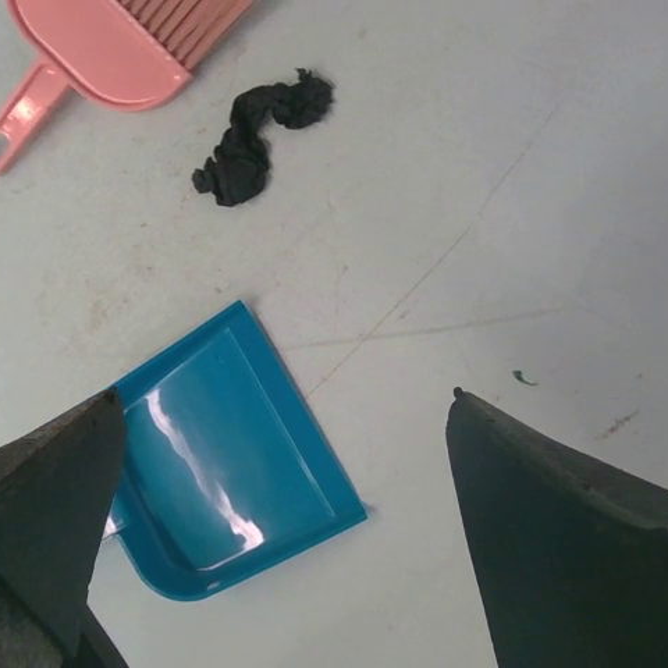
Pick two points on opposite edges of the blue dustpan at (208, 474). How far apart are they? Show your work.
Actual span: about 12.2 cm
Endpoints: (146, 362), (262, 569)
Apparent span = sqrt((262 - 146)^2 + (569 - 362)^2) = 237 px
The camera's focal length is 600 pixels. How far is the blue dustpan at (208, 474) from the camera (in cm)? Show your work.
Distance from the camera = focal length * actual span / apparent span = 600 * 12.2 / 237 = 30.9 cm
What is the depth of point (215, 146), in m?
0.339
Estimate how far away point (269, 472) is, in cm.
30.8
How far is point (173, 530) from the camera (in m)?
0.316
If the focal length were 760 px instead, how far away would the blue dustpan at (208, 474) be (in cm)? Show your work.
Distance from the camera = focal length * actual span / apparent span = 760 * 12.2 / 237 = 39.1 cm
